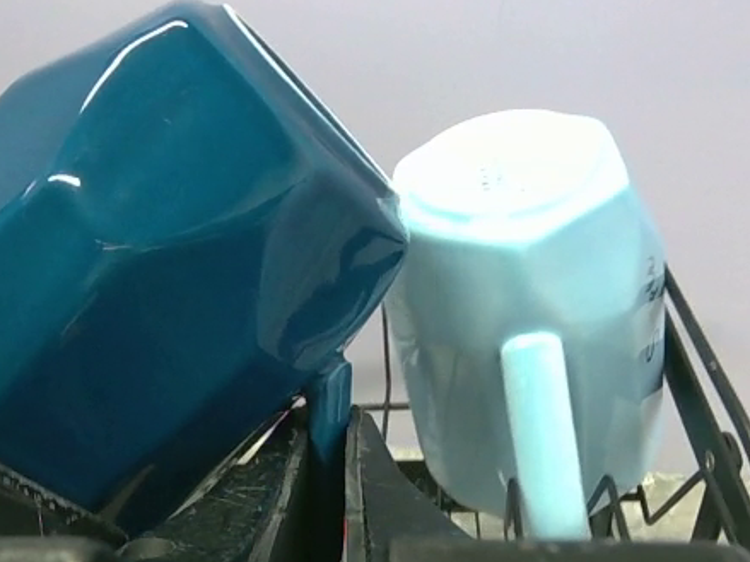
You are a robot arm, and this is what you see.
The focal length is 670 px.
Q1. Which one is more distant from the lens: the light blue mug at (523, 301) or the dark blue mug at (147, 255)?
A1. light blue mug

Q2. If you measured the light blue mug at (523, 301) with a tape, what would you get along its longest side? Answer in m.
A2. 0.110

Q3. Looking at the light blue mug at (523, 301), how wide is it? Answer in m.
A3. 0.072

